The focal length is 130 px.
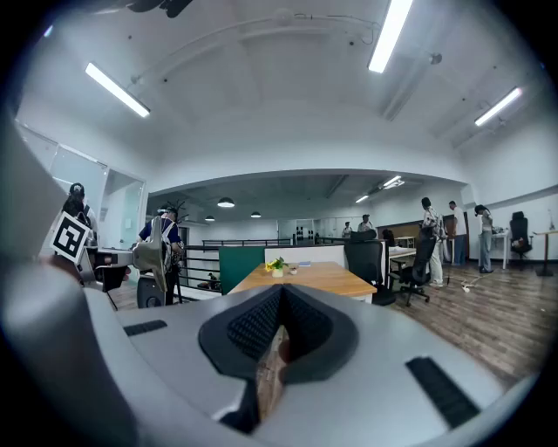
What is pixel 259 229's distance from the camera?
6564 millimetres

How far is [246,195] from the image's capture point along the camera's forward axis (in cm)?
638.4

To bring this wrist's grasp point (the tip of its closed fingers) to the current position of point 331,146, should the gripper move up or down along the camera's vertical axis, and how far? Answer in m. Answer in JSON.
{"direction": "up", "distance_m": 1.274}

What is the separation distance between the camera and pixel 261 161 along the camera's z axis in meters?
2.01

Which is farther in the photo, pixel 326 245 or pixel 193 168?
pixel 193 168

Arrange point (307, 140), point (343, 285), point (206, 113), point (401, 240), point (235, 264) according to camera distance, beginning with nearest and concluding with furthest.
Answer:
point (343, 285), point (235, 264), point (307, 140), point (206, 113), point (401, 240)

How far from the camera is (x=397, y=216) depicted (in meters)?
4.25

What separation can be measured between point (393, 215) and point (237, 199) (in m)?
7.22

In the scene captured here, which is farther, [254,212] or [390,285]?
[254,212]

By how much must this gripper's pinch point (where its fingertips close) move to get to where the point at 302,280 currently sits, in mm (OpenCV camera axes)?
(181, 450, 925)

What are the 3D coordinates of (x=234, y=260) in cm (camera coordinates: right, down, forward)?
(-68.7, 57.8, 178.0)

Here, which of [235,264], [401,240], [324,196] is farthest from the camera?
[324,196]

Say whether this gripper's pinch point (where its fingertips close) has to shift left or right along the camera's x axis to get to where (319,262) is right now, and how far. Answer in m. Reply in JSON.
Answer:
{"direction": "right", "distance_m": 0.505}

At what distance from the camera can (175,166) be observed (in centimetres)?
220.8

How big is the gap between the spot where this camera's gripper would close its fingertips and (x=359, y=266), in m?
1.80

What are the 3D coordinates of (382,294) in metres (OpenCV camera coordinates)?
(1.110, 0.824, 1.133)

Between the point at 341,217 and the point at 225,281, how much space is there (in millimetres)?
5754

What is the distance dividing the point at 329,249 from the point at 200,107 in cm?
379.6

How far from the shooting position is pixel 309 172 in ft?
6.56

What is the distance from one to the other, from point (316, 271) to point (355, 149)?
2.00m

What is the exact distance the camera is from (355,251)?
1586mm

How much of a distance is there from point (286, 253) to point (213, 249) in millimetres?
1125

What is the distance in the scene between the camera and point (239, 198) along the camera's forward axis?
21.254ft

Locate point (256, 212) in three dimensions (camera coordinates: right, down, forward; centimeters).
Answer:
(-124.1, -37.9, 637.6)

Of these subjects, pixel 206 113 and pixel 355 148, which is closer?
pixel 355 148

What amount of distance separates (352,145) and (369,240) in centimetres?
157.5

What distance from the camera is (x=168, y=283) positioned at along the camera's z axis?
100.1cm
